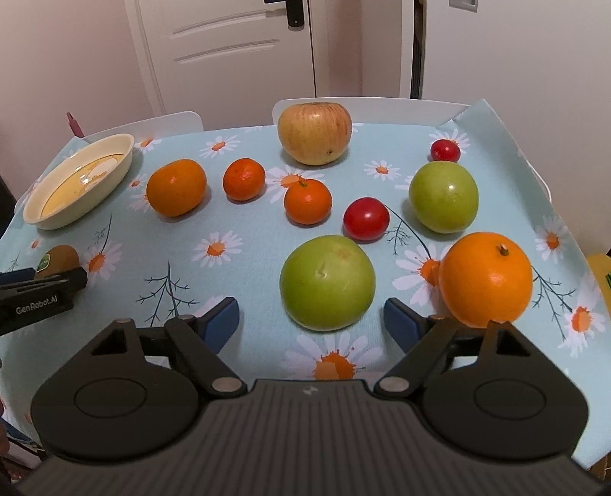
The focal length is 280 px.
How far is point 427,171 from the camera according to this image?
7.58 inches

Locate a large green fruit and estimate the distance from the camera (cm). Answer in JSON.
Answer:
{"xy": [327, 282], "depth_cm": 13.8}

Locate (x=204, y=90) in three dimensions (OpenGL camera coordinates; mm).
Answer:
(-491, 674, -1149)

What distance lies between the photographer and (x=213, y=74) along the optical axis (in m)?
1.09

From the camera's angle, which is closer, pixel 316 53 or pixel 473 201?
pixel 473 201

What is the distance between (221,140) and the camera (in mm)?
348

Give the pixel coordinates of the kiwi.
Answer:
(58,260)

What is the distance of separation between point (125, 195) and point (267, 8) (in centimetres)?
103.8

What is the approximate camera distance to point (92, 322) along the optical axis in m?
0.17

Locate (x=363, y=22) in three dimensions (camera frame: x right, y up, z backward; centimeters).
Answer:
(18.4, 71.1, -74.9)

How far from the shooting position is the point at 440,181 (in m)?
0.18

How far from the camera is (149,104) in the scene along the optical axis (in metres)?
1.17

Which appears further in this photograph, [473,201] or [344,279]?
[473,201]

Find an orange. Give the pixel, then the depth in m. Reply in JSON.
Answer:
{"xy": [485, 281], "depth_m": 0.127}

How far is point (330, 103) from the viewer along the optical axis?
0.26 meters

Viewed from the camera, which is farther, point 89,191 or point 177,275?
point 89,191

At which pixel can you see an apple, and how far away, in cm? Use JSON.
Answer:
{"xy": [314, 134], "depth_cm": 24.9}

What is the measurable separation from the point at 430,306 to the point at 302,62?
1167 millimetres

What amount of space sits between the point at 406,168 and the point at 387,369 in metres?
0.20

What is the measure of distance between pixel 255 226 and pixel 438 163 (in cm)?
15.2

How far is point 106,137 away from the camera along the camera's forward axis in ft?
1.17
